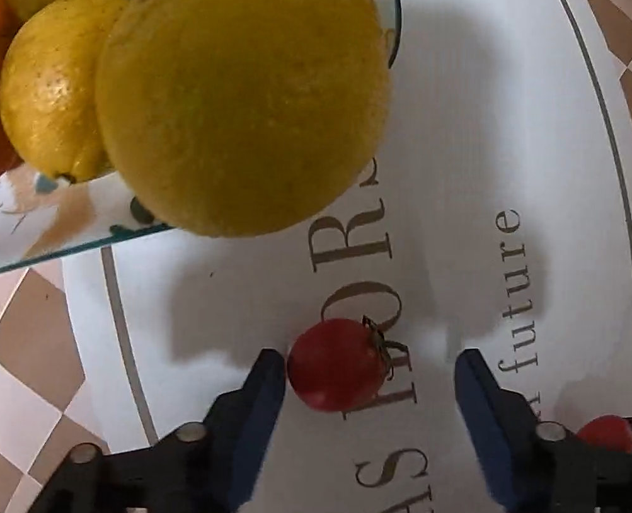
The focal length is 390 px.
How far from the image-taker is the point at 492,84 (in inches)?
5.39

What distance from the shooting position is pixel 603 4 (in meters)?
0.143

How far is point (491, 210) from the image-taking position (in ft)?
0.444

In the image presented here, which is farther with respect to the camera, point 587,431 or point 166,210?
point 587,431

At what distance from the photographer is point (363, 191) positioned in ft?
0.436

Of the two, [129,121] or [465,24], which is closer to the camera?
[129,121]

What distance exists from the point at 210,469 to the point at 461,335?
0.330ft

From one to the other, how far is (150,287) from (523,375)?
0.484ft

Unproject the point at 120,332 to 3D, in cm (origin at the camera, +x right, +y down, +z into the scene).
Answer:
(-7.2, 2.7, 12.7)

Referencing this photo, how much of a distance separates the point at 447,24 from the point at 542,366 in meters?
0.152

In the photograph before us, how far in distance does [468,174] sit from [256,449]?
118mm

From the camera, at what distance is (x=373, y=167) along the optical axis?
133 mm

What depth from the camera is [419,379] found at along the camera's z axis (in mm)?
133

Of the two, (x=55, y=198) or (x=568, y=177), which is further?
(x=568, y=177)

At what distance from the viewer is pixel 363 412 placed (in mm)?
131

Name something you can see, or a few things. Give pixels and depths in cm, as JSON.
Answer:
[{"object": "lemon", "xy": [56, 85], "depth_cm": 7.0}, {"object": "fruit plate", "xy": [50, 236], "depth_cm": 10.3}, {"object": "small red tomato", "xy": [336, 372], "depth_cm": 10.8}]

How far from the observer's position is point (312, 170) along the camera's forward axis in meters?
0.066

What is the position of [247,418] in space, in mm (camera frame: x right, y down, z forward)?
(-17, 38, 84)
